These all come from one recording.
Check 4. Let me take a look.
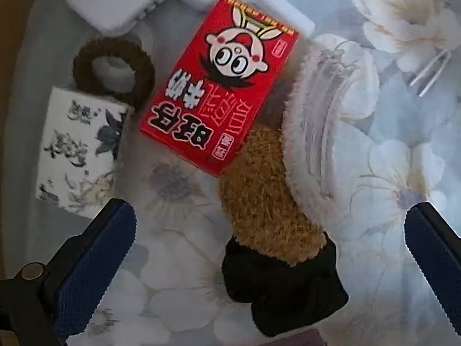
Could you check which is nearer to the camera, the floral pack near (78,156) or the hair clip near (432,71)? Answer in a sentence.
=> I'd say the floral pack.
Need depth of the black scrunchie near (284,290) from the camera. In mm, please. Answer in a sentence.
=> The depth is 141 mm.
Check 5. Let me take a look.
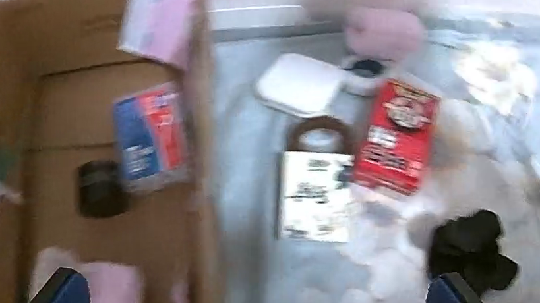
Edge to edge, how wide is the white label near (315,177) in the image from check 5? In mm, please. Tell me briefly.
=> Just about 54 mm.
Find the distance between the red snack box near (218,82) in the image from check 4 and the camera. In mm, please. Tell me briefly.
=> 153 mm or so.
